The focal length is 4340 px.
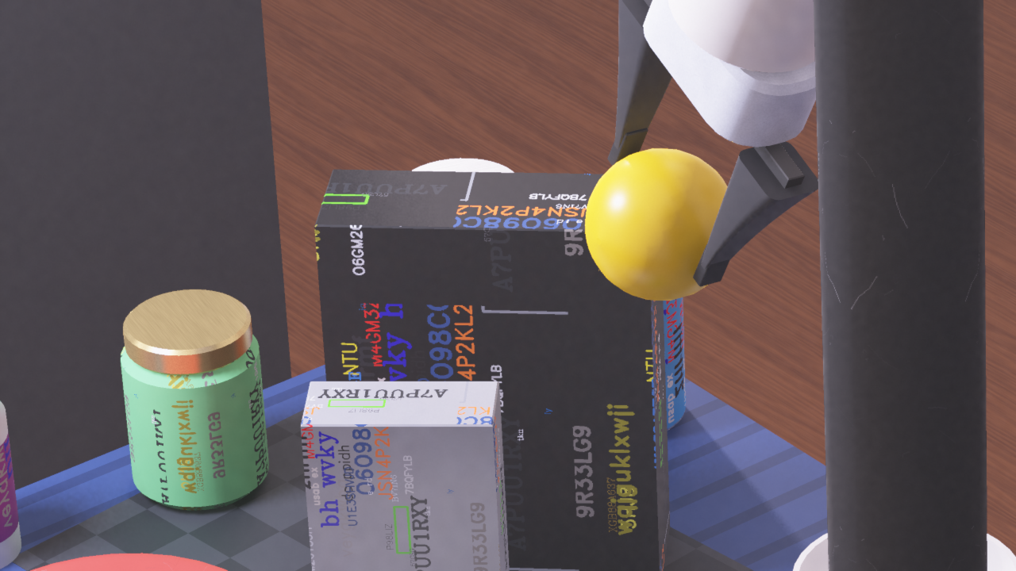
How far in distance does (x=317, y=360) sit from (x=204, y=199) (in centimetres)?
156.9

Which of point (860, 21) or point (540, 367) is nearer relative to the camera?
point (860, 21)

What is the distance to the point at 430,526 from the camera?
1.978m

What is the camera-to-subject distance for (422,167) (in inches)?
91.70

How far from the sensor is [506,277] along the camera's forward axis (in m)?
2.083

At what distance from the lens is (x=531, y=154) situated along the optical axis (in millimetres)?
4559

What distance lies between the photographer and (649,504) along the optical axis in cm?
213.8

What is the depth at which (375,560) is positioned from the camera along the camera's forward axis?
1989mm

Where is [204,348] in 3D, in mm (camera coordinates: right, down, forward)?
(-154, 32, 2199)

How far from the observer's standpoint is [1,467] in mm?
2185

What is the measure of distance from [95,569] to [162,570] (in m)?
0.034

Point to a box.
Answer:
(519,327)

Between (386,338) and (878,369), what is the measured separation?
23.76 inches

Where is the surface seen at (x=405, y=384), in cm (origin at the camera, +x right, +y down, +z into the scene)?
(-4.7, 4.5, 198.3)

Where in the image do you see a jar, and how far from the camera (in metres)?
(194, 400), 2.207 metres

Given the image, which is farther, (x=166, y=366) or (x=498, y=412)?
(x=166, y=366)

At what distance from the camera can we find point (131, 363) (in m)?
2.220

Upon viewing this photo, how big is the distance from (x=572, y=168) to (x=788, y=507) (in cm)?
231.6

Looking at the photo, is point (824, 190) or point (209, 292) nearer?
point (824, 190)
